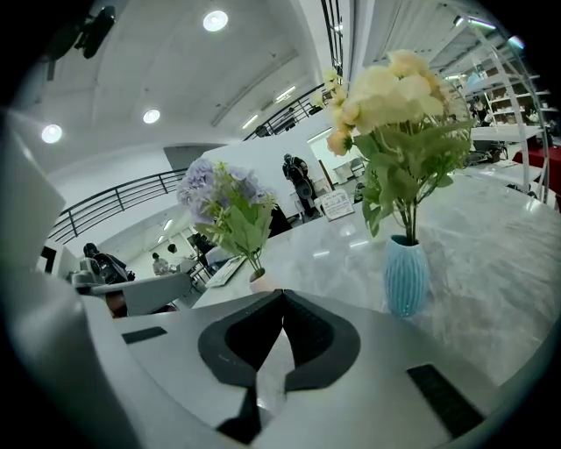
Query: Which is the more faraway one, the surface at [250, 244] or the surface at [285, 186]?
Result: The surface at [285, 186]
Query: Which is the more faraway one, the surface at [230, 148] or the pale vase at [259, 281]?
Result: The surface at [230, 148]
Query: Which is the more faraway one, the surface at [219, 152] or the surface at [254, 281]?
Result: The surface at [219, 152]
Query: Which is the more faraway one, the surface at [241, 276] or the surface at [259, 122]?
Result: The surface at [259, 122]
